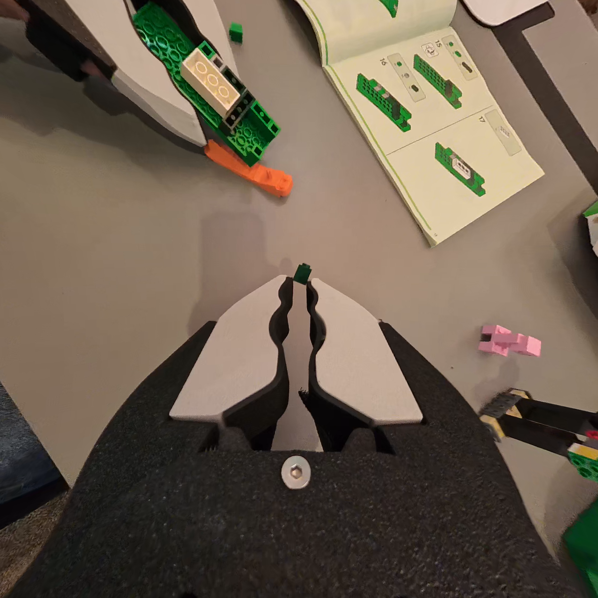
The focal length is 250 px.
(1) Checking: how far is pixel <592, 66> from my camera right now?
Solution: about 33.5 centimetres
(2) Checking: how far is pixel <124, 38> from my camera right now?
Solution: about 13.0 centimetres
(3) Checking: how far is pixel <22, 25> from my camera right now?
Solution: about 18.2 centimetres
